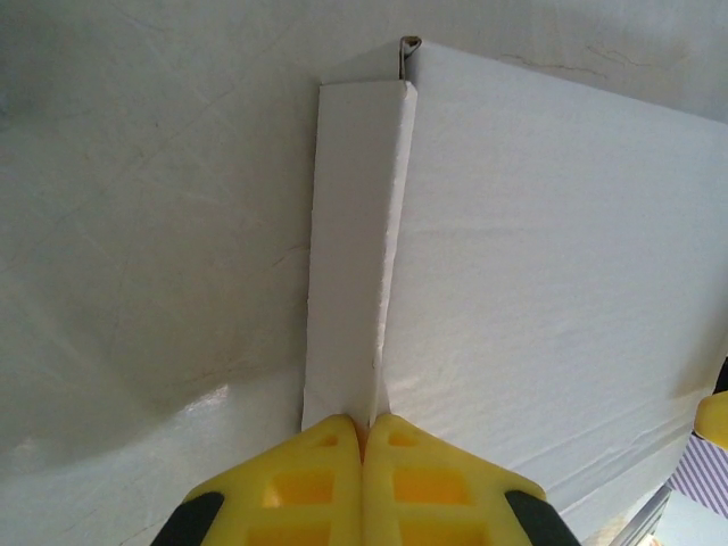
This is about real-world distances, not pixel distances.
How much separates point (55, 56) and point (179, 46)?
0.69 inches

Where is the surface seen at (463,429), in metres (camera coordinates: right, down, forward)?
(0.028, 0.041, 0.119)

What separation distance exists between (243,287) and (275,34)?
4.8cm

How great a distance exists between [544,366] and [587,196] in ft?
0.17

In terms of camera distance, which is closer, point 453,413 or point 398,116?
point 398,116

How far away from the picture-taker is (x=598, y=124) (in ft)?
0.37

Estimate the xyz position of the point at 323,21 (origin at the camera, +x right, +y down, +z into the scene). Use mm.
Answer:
(-6, -49, 85)

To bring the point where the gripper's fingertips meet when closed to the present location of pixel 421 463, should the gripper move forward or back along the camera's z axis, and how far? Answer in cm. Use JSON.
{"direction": "back", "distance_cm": 2.2}

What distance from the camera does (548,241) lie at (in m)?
0.12

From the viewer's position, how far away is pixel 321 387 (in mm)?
102

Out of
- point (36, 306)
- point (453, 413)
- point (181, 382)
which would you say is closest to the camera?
point (36, 306)

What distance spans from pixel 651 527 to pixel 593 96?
29.00 inches

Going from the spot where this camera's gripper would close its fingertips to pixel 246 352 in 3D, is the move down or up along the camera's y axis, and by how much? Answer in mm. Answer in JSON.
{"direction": "up", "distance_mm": 18}

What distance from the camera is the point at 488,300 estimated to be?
0.11m

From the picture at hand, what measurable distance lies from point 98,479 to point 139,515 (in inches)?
0.58

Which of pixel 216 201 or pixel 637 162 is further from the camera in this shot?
pixel 637 162

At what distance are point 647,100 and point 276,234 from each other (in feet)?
0.58

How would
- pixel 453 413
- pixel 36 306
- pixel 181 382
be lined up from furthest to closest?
pixel 453 413
pixel 181 382
pixel 36 306

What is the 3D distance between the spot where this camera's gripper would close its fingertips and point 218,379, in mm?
33

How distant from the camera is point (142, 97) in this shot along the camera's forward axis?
0.230 feet

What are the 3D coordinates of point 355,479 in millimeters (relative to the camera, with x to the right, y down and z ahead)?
(0, 30, 66)

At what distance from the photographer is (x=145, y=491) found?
3.64 inches

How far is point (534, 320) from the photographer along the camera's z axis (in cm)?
12.2

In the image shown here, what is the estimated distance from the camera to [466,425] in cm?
11.9

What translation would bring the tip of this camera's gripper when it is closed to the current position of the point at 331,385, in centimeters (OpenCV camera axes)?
(-0.6, -1.1, 0.5)

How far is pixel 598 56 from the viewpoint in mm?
151

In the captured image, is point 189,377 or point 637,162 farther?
point 637,162
